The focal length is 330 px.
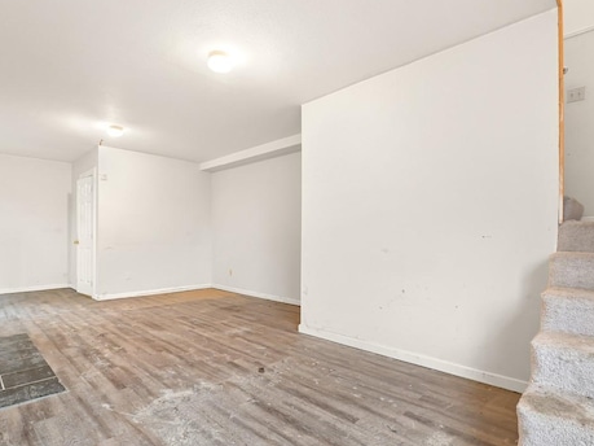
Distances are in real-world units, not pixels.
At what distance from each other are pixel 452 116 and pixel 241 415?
267cm

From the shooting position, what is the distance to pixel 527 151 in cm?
238

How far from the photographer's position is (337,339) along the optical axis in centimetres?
332

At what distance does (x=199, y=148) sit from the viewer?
559 centimetres

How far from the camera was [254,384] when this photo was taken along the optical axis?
2328 millimetres

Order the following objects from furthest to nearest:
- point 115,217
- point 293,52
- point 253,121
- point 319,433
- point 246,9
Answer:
1. point 115,217
2. point 253,121
3. point 293,52
4. point 246,9
5. point 319,433

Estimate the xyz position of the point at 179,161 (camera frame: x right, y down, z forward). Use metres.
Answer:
(-2.35, -1.21, 6.38)

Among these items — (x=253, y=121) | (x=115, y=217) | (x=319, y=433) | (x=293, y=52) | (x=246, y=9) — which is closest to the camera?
(x=319, y=433)

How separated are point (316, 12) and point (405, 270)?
2098mm

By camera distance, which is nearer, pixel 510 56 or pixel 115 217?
pixel 510 56

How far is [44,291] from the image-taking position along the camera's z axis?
584 cm

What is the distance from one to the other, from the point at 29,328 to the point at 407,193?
4.38m

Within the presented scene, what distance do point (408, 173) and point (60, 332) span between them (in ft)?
13.2

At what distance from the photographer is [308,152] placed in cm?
368

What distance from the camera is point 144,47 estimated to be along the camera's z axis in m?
2.57

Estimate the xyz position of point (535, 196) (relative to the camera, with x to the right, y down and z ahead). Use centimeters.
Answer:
(161, -17, 233)

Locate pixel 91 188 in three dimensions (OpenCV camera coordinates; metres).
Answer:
(-3.54, -0.58, 5.39)

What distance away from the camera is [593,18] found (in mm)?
3073

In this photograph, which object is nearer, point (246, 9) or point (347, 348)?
point (246, 9)

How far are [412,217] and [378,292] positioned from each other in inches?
29.7

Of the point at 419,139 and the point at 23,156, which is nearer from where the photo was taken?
the point at 419,139

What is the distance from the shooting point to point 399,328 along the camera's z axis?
2.91 m

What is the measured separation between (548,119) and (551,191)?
475mm
